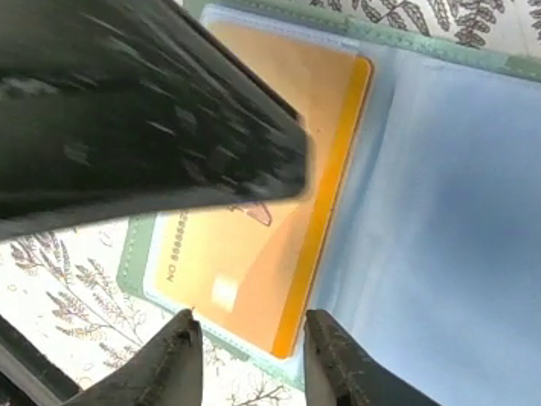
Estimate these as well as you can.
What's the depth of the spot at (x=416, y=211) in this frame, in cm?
16.6 centimeters
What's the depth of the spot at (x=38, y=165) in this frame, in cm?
10.8 centimeters
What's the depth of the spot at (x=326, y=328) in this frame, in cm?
12.9 centimeters
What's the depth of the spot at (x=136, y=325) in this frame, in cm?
23.2 centimeters
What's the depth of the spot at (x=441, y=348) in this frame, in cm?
16.0 centimeters
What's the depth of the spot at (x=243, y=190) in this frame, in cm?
11.8 centimeters
